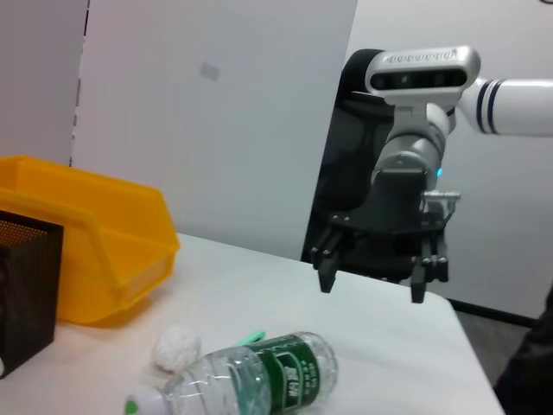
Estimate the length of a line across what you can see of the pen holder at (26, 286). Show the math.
Real span: about 11.7 cm
Edge pixels: (31, 219), (31, 357)
Span in pixels = 357 - 219 = 138 px
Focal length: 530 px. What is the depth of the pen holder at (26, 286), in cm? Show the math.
Depth = focal length * real span / span in pixels = 530 * 11.7 / 138 = 44.9 cm
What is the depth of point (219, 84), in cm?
82.0
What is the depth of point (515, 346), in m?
2.597
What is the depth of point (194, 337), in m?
0.469
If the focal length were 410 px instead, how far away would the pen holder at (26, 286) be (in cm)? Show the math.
Depth = focal length * real span / span in pixels = 410 * 11.7 / 138 = 34.8 cm
